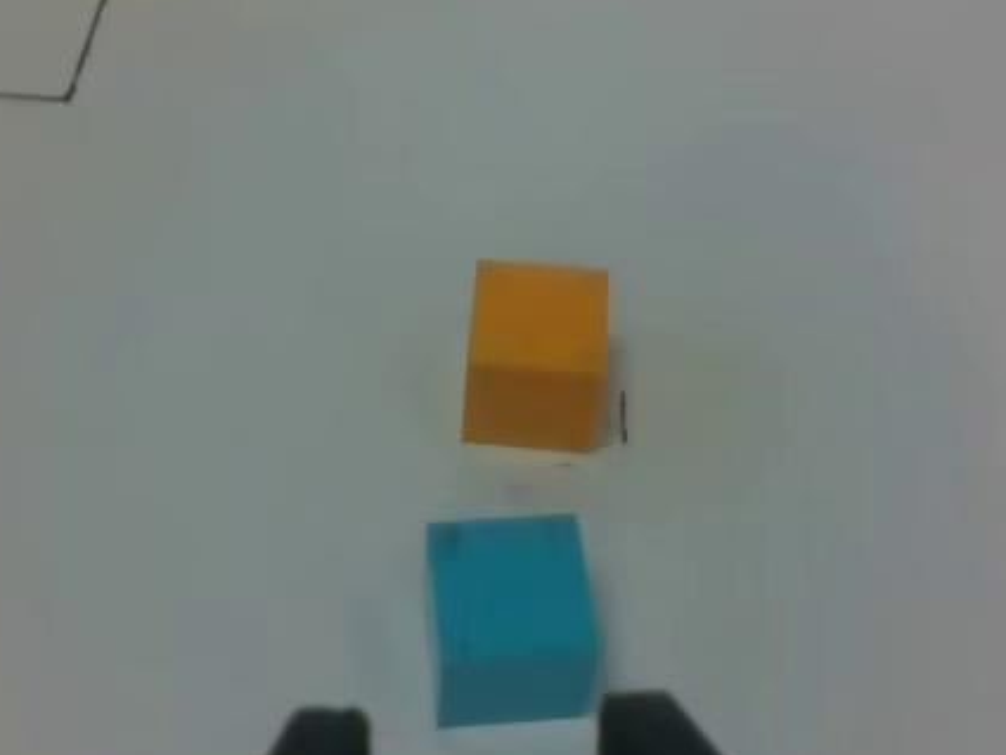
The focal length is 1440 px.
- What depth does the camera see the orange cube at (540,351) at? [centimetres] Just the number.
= 40.5
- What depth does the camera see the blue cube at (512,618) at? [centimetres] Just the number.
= 35.7
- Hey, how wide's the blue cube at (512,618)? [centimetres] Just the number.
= 4.1
